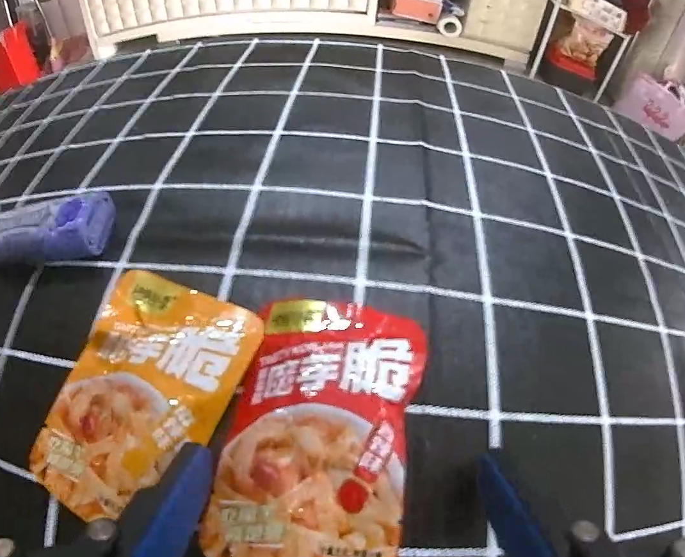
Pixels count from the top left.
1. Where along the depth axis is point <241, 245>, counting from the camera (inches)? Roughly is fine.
About 6 inches.
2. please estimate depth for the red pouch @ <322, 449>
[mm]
Looks like 106 millimetres.
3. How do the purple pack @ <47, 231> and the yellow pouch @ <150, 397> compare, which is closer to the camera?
The yellow pouch is nearer.
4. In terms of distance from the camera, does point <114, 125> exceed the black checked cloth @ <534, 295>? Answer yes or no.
Yes
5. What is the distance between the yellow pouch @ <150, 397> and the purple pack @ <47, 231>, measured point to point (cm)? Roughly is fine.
I'd say 10 centimetres.
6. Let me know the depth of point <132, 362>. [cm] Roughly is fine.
Estimated at 12 centimetres.
